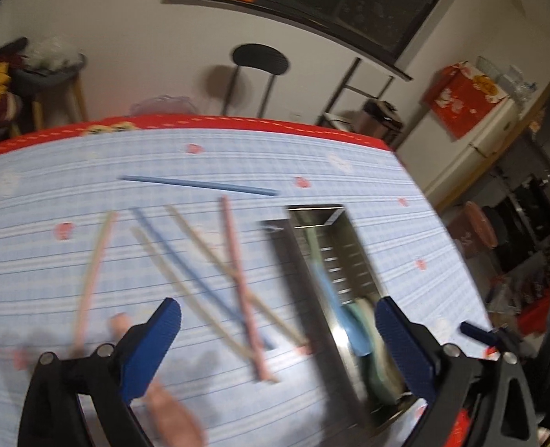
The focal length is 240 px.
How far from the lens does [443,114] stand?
4.390 ft

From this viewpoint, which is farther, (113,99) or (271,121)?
(113,99)

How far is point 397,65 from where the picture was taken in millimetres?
1309

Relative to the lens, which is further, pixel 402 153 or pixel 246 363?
pixel 402 153

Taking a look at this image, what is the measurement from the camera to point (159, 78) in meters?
0.87

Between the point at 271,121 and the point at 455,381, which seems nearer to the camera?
the point at 455,381

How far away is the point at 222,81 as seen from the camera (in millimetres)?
1023

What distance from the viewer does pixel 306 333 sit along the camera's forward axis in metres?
0.25

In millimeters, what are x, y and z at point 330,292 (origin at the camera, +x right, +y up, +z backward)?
(66, -81, -271)

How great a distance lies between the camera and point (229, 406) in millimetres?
177

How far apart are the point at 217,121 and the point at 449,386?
471 millimetres

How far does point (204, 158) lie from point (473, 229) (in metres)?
1.07

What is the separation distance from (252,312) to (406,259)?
302 mm

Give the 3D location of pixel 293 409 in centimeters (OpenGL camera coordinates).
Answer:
(1.8, -18.8, -19.2)

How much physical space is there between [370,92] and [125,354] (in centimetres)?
175.6

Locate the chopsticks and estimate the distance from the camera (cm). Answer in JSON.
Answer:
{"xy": [195, 273], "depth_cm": 24.5}

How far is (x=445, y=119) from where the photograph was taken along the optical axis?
1.33 m

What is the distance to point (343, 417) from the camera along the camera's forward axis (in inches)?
7.82
